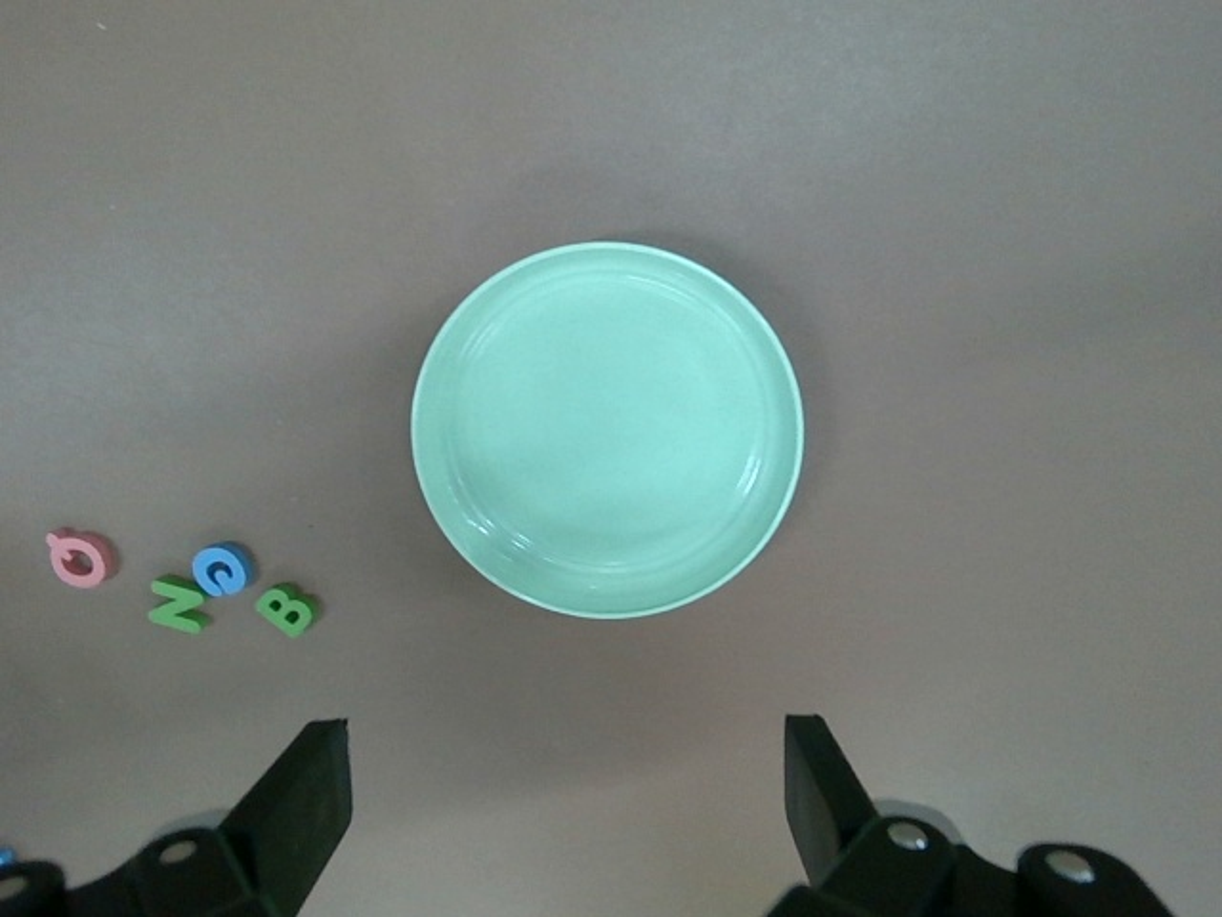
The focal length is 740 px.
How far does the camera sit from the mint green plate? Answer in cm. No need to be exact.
40 centimetres
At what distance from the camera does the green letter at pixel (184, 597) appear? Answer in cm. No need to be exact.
44 centimetres
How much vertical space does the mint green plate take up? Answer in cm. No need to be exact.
2 centimetres
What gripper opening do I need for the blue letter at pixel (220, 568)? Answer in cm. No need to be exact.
4 centimetres
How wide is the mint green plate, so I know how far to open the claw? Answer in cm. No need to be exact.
20 centimetres
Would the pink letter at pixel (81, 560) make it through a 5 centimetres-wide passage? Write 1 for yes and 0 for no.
1
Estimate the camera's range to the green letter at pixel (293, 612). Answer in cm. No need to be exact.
44 centimetres
